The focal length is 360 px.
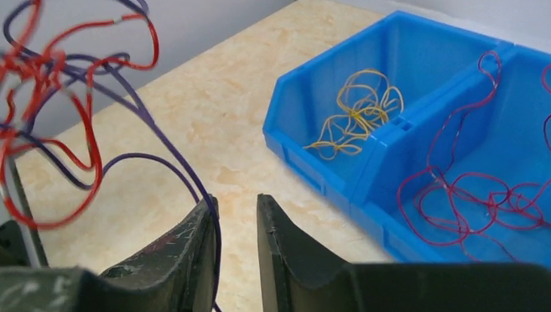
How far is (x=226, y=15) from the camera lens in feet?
2.603

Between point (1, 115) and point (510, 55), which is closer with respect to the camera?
point (510, 55)

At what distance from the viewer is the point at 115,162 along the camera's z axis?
1.760ft

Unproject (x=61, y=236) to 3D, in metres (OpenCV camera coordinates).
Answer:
(-0.283, 0.106, 0.458)

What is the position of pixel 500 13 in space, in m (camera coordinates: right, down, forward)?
(0.358, -0.228, 0.599)

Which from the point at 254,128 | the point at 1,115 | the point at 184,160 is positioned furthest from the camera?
the point at 1,115

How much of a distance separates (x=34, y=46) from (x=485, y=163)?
27.23 inches

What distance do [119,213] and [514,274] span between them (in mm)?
496

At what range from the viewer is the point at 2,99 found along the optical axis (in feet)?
1.913

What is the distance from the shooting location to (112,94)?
2.155 feet

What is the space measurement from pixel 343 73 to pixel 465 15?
0.325 metres

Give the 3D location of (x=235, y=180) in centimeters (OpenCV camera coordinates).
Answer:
(-5.4, 3.2, 47.6)

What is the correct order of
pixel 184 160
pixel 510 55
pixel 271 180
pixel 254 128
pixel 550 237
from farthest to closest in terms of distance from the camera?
1. pixel 254 128
2. pixel 184 160
3. pixel 271 180
4. pixel 510 55
5. pixel 550 237

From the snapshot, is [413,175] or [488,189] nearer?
[413,175]

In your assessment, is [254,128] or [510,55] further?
[254,128]

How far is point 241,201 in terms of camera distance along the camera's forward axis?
0.450 m

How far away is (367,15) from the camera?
0.727 metres

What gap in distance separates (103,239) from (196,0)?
51.7 centimetres

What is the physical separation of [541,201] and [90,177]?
0.569 metres

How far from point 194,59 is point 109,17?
0.577ft

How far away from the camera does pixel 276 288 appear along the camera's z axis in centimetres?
7.7

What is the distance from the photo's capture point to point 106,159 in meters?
0.553

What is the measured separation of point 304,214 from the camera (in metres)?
0.423
